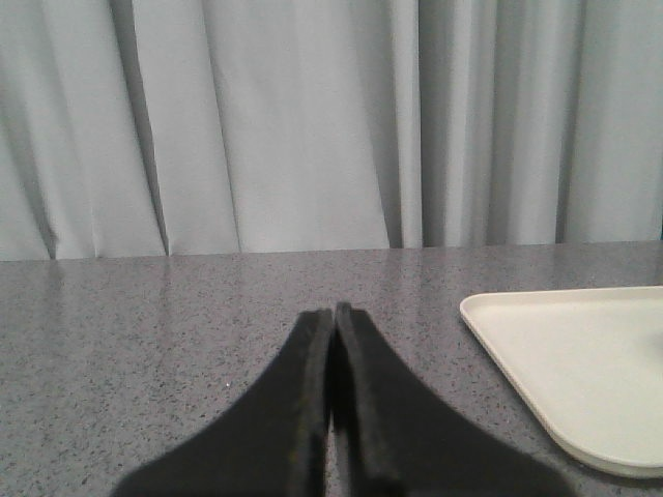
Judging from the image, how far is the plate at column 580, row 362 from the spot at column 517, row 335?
approximately 0.051m

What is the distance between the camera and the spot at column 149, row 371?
approximately 0.358m

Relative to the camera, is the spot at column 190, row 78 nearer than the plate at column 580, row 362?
no

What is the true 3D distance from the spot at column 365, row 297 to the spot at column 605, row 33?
approximately 0.446m

